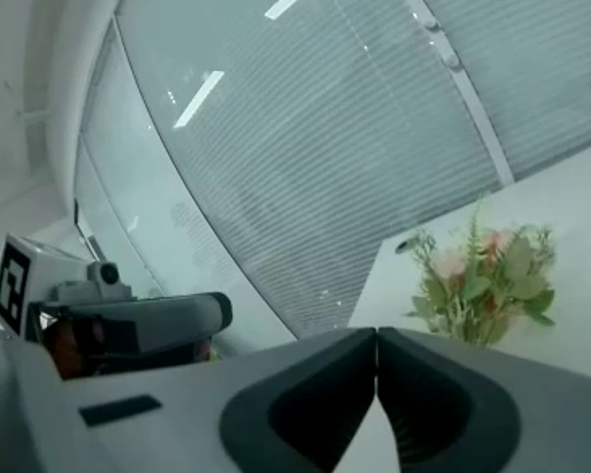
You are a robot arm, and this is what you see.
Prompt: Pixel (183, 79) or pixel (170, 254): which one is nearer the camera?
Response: pixel (183, 79)

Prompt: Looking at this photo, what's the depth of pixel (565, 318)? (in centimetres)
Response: roughly 15 centimetres

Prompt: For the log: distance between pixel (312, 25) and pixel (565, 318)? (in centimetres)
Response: roughly 82 centimetres

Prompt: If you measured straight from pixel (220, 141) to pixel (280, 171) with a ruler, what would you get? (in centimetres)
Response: roughly 27 centimetres

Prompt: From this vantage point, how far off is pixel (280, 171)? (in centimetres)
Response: roughly 81 centimetres

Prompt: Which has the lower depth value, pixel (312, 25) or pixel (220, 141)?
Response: pixel (312, 25)

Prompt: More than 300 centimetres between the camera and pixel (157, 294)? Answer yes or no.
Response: no

